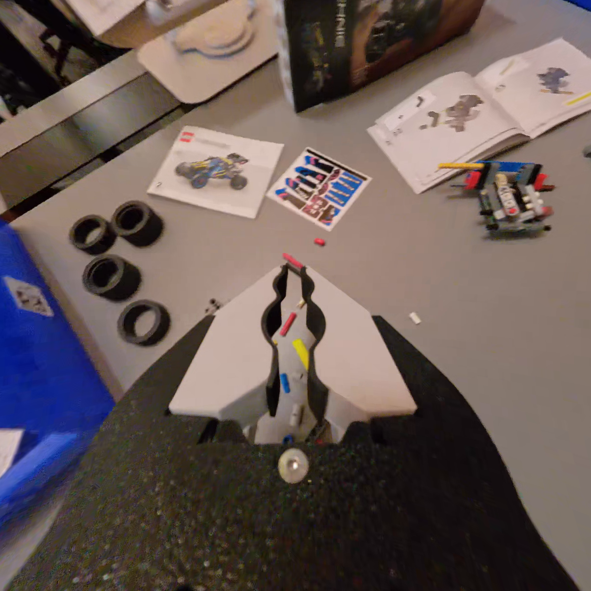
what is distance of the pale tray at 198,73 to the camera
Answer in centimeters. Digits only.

33.8

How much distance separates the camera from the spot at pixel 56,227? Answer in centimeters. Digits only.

28.5

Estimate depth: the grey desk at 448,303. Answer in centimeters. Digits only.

21.9

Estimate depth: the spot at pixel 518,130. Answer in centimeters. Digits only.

24.0

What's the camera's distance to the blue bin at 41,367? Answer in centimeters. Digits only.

17.7

